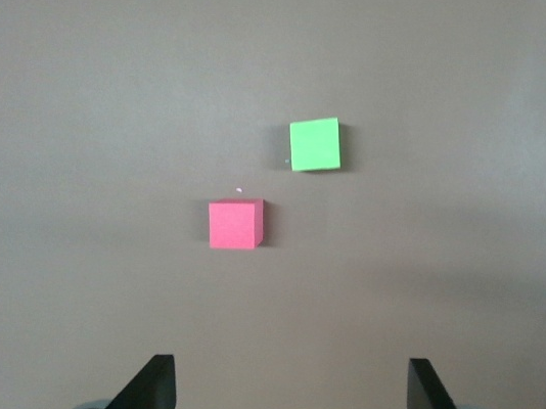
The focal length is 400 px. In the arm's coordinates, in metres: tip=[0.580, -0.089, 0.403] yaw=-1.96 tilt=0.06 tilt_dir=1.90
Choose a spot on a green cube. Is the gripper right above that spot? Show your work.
Green cube: pixel (316, 144)
Spot straight below the gripper: (324, 234)
Offset right in the picture ≈ -0.005 m
Offset up in the picture ≈ 0.122 m
Picture right, in the arm's axes = (cos(yaw), sin(yaw)) = (cos(-1.96), sin(-1.96)) = (-0.379, -0.925)
Picture up, in the arm's axes = (-sin(yaw), cos(yaw)) = (0.925, -0.379)
Move = offset right × picture right + offset up × picture up = -0.005 × (-0.379, -0.925) + 0.122 × (0.925, -0.379) = (0.115, -0.042) m
New position = tip + move = (0.580, -0.089) + (0.115, -0.042) = (0.695, -0.131) m
Length of the move = √(0.115² + (-0.042)²) = 0.122 m
Lined up (within 0.02 m)? 0.122 ≥ 0.02, so no
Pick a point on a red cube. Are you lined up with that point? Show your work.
Red cube: pixel (235, 225)
Spot straight below the gripper: (324, 234)
Offset right in the picture ≈ -0.116 m
Offset up in the picture ≈ 0.021 m
Picture right, in the arm's axes = (cos(yaw), sin(yaw)) = (cos(-1.96), sin(-1.96)) = (-0.379, -0.925)
Picture up, in the arm's axes = (-sin(yaw), cos(yaw)) = (0.925, -0.379)
Move = offset right × picture right + offset up × picture up = -0.116 × (-0.379, -0.925) + 0.021 × (0.925, -0.379) = (0.063, 0.099) m
New position = tip + move = (0.580, -0.089) + (0.063, 0.099) = (0.643, 0.010) m
Length of the move = √(0.063² + 0.099²) = 0.117 m
Lined up (within 0.02 m)? 0.117 ≥ 0.02, so no
